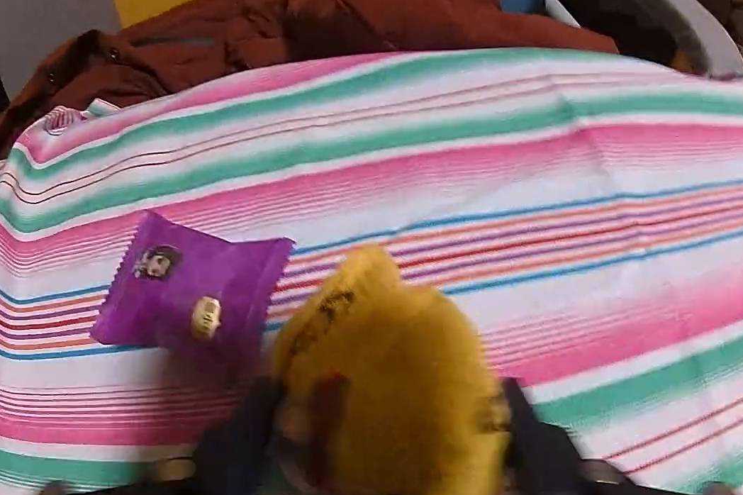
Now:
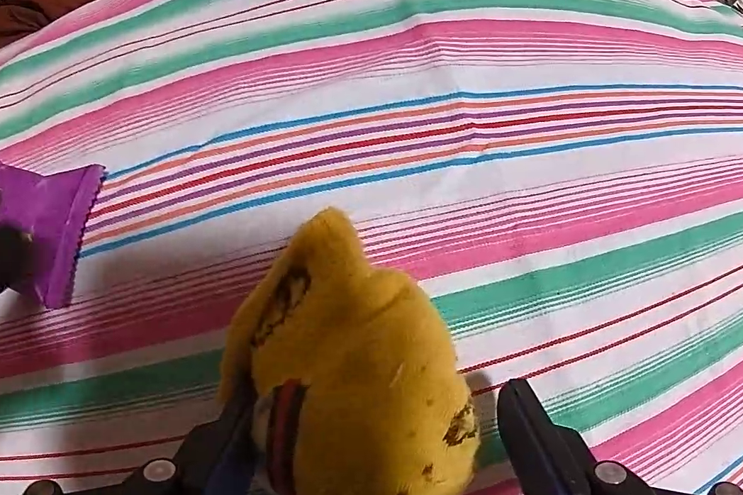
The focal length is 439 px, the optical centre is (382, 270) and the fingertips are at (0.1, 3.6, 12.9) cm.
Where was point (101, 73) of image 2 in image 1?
[270, 145]
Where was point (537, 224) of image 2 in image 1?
[696, 311]
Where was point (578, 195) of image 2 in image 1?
[723, 283]
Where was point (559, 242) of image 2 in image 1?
[713, 326]
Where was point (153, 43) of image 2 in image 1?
[324, 122]
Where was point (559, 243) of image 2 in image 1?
[713, 327]
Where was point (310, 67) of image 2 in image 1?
[491, 162]
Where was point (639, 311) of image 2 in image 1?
out of view
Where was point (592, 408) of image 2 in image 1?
[742, 468]
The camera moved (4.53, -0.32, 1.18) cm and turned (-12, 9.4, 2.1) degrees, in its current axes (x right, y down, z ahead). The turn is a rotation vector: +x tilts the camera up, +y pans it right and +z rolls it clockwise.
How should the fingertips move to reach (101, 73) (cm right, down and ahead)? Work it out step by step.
In image 1: (270, 145)
Lens distortion: too large to triangulate
Depth ≈ 16.0 cm
Right of the camera ≈ -13.3 cm
Down from the camera ≈ -9.3 cm
Offset = (right, down, depth) - fingertips = (-13.3, -9.3, 16.0) - (0.1, 3.6, 12.9) = (-13.4, -12.9, 3.1) cm
Between the fingers? no
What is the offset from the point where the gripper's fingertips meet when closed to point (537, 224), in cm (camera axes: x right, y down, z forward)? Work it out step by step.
In image 1: (696, 311)
Lens distortion: too large to triangulate
Depth ≈ 14.9 cm
Right of the camera ≈ 5.5 cm
Down from the camera ≈ -1.6 cm
Offset = (right, down, depth) - fingertips = (5.5, -1.6, 14.9) - (0.1, 3.6, 12.9) = (5.4, -5.2, 2.0) cm
Between the fingers? no
